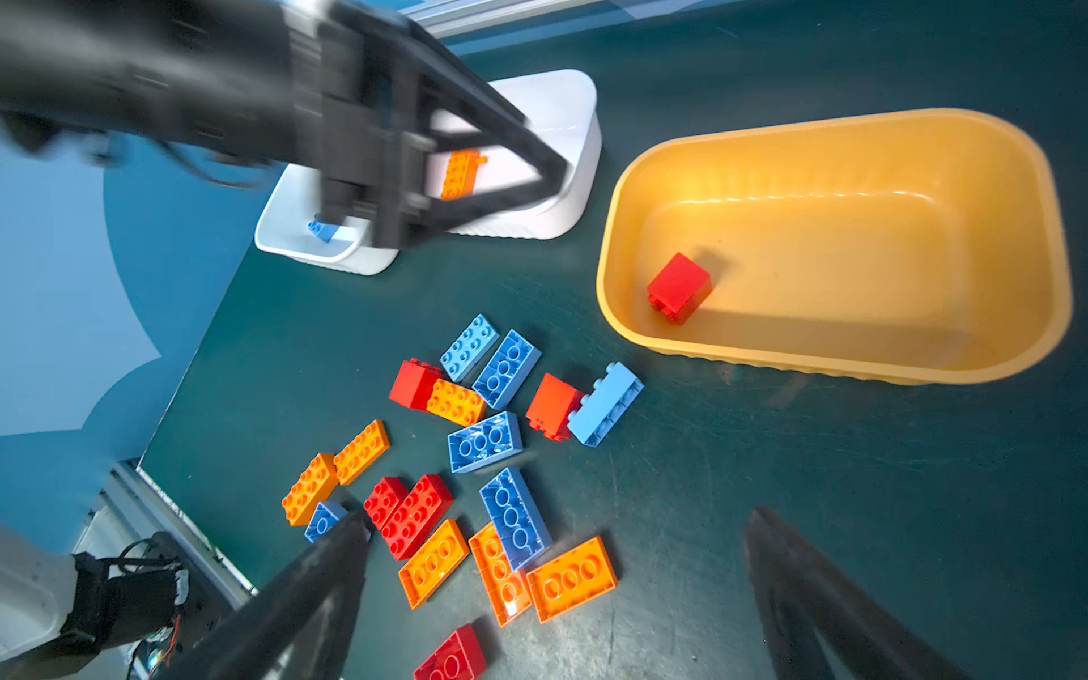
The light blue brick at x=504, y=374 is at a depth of 36 cm.
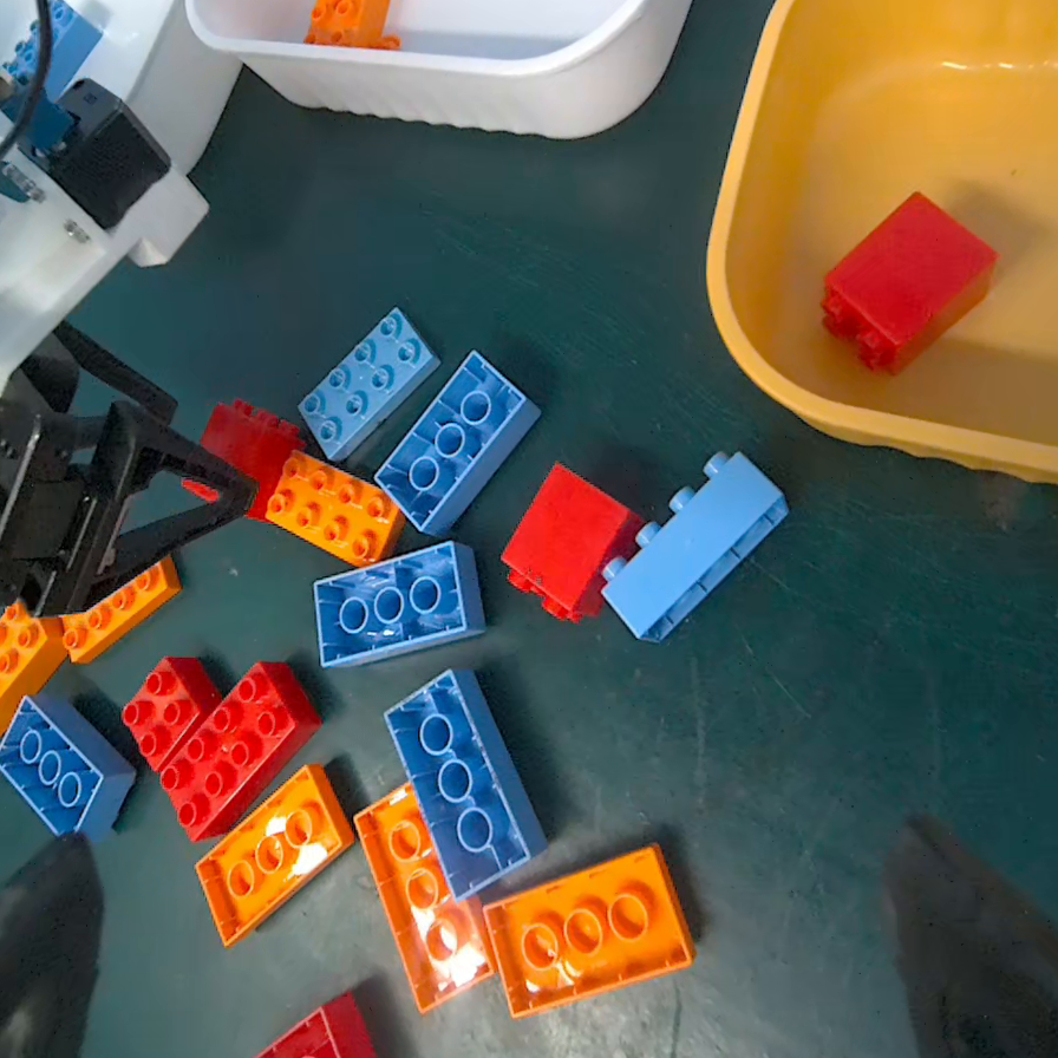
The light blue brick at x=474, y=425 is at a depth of 32 cm.
